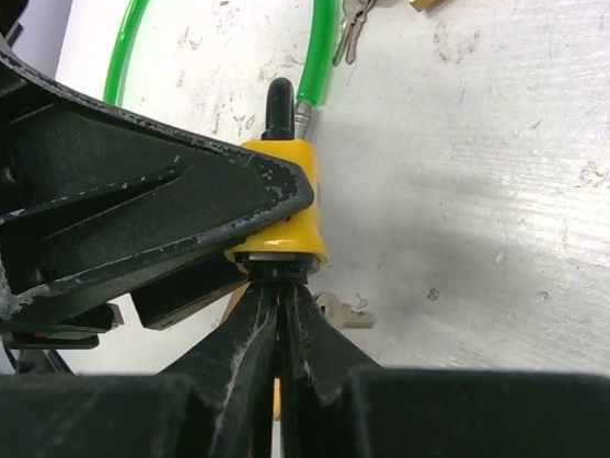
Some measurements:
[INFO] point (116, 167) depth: 13.0 cm
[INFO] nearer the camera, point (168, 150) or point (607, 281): point (168, 150)
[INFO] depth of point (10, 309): 10.5 cm
